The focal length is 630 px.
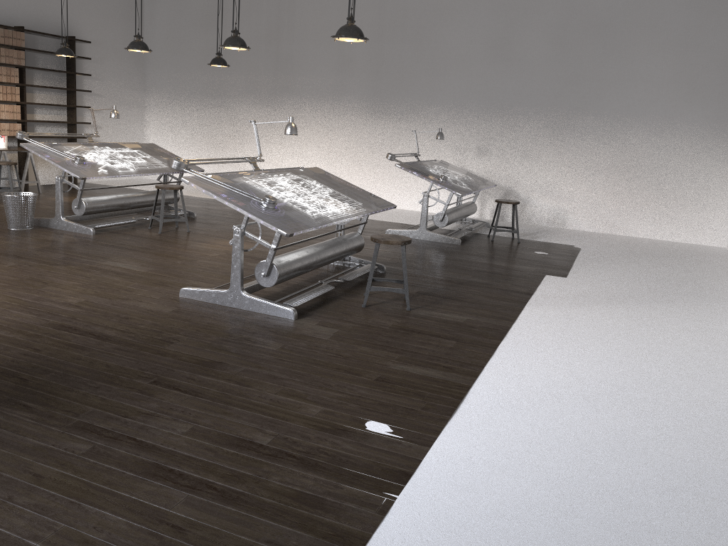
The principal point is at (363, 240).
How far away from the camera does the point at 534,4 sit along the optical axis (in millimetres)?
9399

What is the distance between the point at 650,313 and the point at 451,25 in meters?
6.28

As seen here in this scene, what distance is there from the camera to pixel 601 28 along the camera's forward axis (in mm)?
9086

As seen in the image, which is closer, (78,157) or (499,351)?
(499,351)

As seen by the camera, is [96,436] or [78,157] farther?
[78,157]

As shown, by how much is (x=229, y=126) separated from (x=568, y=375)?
938cm

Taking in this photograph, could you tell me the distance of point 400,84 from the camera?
10376mm

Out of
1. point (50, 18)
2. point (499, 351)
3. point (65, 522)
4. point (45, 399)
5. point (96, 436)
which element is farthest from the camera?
point (50, 18)

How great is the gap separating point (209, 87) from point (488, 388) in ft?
32.4

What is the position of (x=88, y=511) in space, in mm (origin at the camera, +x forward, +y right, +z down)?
(2134, -934, 920)

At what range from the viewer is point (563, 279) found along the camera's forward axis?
618cm

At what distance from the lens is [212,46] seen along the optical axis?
38.3ft

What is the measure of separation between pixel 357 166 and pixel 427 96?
168 centimetres

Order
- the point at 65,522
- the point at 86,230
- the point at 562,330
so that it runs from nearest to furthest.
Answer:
1. the point at 65,522
2. the point at 562,330
3. the point at 86,230

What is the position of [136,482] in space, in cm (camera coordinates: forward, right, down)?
(232, -84, 89)

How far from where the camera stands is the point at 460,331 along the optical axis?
432 cm

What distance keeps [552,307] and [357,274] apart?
164 centimetres

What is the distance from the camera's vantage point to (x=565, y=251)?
303 inches

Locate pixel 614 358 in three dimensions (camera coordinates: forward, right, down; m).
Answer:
(4.00, 1.59, 0.75)

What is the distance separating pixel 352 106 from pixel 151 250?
550 centimetres

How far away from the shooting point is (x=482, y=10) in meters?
9.70

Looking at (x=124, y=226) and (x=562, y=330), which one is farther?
(x=124, y=226)

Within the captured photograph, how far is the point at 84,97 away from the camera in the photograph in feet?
36.5
